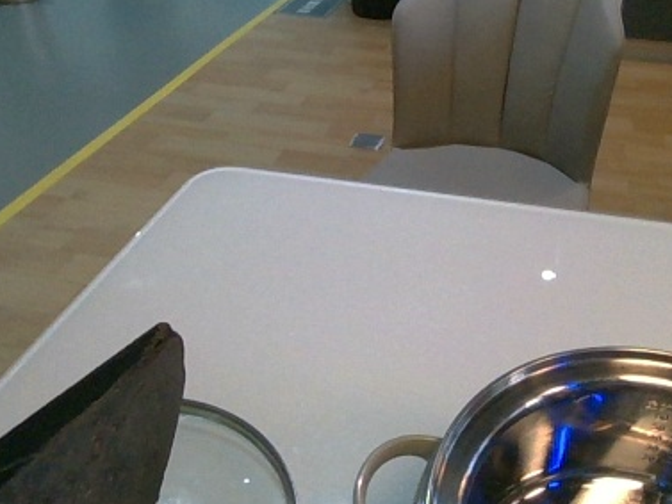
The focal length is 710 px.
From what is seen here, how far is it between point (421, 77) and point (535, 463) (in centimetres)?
119.7

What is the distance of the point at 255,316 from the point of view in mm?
666

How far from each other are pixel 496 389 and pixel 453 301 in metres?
0.289

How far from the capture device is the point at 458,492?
34.6 cm

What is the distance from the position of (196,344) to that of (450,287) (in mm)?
240

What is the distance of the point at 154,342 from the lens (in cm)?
9.6

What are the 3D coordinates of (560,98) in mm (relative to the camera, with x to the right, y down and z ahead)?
(460, -313, 1404)

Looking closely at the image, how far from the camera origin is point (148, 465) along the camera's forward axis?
9.4 centimetres

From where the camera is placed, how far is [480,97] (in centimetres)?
151.6

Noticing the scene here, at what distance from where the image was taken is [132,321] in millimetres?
667

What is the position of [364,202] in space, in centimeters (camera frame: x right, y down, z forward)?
(3.4, -5.8, 82.1)

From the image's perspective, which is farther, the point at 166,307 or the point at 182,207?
the point at 182,207

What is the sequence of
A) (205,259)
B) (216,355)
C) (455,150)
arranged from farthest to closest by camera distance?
(455,150), (205,259), (216,355)

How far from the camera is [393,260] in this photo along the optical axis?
28.63 inches

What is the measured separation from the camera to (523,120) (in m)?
1.496

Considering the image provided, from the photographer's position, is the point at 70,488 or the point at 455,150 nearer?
the point at 70,488

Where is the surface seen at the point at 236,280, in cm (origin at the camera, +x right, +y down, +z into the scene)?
(-9.6, 2.7, 71.3)

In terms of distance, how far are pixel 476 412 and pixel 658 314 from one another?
35.5cm

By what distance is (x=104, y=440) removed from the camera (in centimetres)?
8.2

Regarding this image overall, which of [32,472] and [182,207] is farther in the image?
[182,207]

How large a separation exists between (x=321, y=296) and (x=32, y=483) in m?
0.615

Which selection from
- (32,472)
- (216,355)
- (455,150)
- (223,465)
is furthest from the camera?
(455,150)

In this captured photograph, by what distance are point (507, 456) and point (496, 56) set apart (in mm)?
1225
